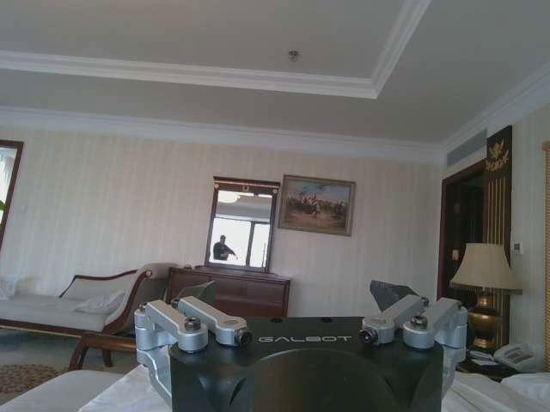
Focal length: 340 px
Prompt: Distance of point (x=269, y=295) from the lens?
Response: Roughly 3.1 metres.

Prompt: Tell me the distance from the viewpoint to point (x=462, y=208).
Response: 3.5 metres.

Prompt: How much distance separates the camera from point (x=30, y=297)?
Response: Roughly 3.4 metres.

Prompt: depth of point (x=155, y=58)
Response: About 2.8 metres.

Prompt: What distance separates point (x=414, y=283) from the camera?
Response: I'd estimate 3.5 metres.

